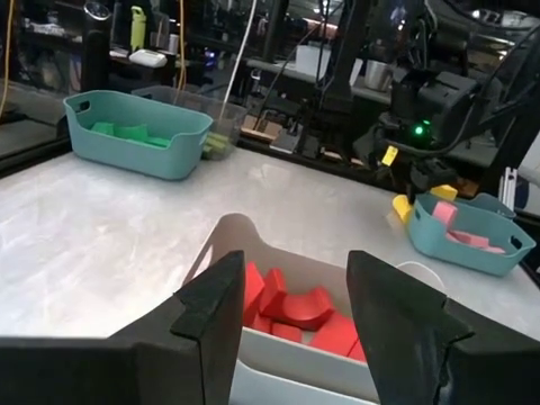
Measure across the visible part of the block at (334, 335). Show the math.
Real size: about 3.0 cm
Opposite edges: (321, 326), (352, 347)
Size in pixels = sqrt((352 - 321)^2 + (347 - 326)^2) = 37 px
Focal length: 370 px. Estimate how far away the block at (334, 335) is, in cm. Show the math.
Distance = focal length * real size / size in pixels = 370 * 3.0 / 37 = 30.0 cm
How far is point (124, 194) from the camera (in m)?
0.49
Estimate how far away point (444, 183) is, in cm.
50.8
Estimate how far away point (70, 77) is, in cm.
328.8
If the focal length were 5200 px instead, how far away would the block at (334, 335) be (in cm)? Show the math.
Distance = focal length * real size / size in pixels = 5200 * 3.0 / 37 = 421.6 cm
